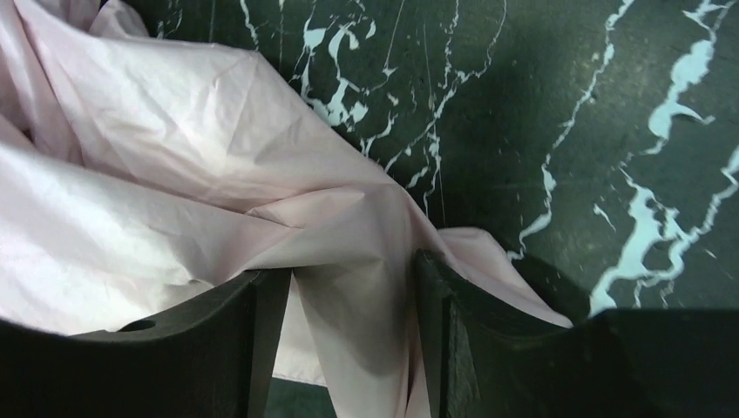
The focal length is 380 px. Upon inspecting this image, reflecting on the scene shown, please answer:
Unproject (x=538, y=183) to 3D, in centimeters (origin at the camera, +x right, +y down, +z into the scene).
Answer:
(6.2, -1.1, 14.0)

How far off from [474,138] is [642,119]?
0.176 ft

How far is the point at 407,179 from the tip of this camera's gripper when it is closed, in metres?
0.040

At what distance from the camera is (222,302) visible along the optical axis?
0.089 metres

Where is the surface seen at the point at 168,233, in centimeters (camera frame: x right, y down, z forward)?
(-7.0, 0.7, 13.0)

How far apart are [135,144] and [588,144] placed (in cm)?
17.3

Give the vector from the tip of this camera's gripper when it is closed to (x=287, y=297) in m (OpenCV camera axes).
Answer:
(-0.023, 0.014, -0.008)

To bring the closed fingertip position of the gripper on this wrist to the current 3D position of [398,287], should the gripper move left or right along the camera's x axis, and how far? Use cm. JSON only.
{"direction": "right", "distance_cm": 1.8}

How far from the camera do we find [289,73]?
0.159 metres

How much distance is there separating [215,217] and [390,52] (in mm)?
89

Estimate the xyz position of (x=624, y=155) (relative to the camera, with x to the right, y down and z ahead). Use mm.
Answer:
(86, -20, 127)

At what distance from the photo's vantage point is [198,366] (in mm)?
67

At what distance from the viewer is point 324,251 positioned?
0.121m

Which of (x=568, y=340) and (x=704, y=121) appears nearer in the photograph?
(x=568, y=340)

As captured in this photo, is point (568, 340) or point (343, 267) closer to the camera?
point (568, 340)

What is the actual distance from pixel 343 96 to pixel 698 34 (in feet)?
0.381

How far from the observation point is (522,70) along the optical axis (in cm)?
12.9

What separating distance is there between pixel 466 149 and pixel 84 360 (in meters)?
0.130

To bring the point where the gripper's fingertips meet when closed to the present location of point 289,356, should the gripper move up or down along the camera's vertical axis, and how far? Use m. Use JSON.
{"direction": "down", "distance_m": 0.045}

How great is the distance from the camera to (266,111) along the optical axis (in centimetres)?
14.2

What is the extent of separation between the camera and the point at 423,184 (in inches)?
6.10

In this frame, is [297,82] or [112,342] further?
[297,82]

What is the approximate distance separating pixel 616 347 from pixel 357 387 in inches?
4.98

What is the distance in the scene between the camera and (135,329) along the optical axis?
2.82 inches

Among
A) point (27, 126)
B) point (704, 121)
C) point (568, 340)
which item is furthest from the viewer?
point (27, 126)

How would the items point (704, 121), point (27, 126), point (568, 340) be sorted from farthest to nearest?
1. point (27, 126)
2. point (704, 121)
3. point (568, 340)

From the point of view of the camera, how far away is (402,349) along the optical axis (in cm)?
14.1
